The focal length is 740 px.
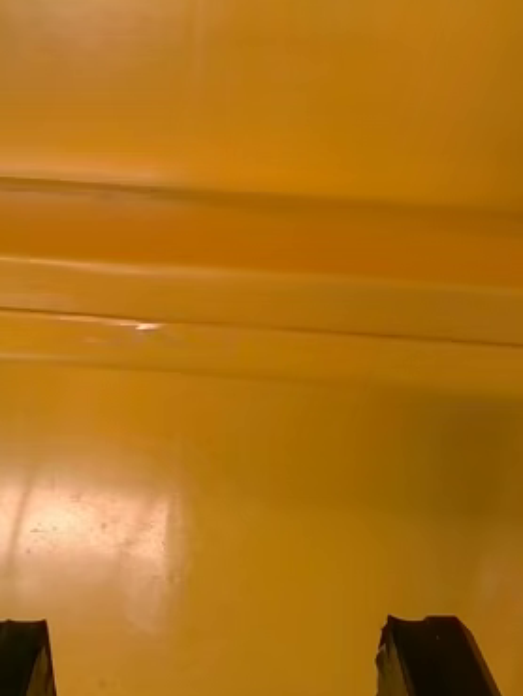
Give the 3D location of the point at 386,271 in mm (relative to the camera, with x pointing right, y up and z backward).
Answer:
(32, 20, -190)

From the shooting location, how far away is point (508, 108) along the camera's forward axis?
0.230m

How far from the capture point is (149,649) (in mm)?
319

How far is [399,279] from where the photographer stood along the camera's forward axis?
0.187m

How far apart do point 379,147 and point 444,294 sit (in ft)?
0.228

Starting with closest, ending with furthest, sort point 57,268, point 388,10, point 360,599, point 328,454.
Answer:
1. point 57,268
2. point 388,10
3. point 328,454
4. point 360,599

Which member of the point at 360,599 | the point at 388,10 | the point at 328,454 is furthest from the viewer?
the point at 360,599

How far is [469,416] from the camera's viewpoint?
274 millimetres

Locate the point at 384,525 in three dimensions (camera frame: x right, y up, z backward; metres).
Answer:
(0.047, -0.068, -0.293)

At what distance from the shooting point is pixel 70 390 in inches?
10.61

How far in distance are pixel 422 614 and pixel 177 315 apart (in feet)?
0.620

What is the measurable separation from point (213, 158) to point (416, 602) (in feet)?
0.639

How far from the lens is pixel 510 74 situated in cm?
22.5

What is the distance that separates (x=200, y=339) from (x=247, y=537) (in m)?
0.129

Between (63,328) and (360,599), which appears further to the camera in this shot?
(360,599)

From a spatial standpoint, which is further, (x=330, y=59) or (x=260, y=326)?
(x=330, y=59)

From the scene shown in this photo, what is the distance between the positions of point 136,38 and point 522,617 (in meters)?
0.265

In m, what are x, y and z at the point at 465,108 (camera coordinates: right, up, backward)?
(0.064, 0.075, -0.229)

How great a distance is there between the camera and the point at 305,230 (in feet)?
0.716

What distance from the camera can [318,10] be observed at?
0.713ft

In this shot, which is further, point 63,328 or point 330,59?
point 330,59

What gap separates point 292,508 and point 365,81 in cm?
15.9

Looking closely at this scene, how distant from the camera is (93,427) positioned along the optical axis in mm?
276
